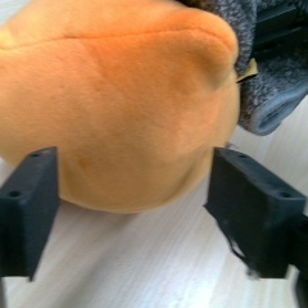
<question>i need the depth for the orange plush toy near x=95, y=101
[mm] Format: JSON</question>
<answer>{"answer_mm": 106}</answer>
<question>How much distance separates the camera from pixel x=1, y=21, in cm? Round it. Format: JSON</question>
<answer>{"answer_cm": 25}</answer>
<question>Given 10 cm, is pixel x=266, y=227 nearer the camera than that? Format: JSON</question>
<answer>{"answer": true}</answer>
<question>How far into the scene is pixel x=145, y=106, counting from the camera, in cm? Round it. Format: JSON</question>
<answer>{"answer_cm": 11}</answer>
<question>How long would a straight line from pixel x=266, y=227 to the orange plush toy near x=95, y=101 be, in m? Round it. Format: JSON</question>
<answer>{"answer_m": 0.07}</answer>
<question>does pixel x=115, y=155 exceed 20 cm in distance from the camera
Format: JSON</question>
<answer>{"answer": false}</answer>
